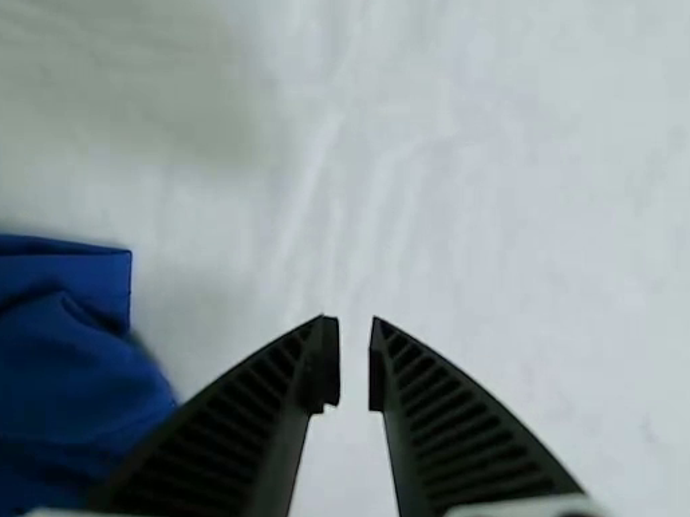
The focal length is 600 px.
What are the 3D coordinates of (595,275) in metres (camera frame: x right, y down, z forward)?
(0.069, 0.005, 0.164)

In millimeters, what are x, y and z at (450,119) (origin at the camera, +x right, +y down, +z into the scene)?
(26, -34, 146)

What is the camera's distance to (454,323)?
0.172 metres

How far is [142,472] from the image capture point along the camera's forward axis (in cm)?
8.8

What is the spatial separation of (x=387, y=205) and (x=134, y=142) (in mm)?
65

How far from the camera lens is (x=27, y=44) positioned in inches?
5.54

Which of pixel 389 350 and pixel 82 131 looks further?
pixel 82 131

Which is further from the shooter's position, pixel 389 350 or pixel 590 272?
pixel 590 272

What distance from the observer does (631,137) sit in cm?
14.6

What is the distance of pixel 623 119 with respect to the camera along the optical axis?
14.4cm

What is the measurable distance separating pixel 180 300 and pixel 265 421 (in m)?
0.078

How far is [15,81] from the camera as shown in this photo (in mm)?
144

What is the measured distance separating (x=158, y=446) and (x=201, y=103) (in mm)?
84

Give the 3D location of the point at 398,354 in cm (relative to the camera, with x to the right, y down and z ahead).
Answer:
(1.1, 1.9, 12.1)

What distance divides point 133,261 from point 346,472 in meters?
0.095

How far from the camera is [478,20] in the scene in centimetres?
13.5

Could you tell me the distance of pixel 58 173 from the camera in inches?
6.08

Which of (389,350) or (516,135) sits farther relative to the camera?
(516,135)

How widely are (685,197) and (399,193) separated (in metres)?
0.074

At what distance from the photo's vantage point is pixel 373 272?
0.165 metres

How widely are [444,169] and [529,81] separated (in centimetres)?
2.9
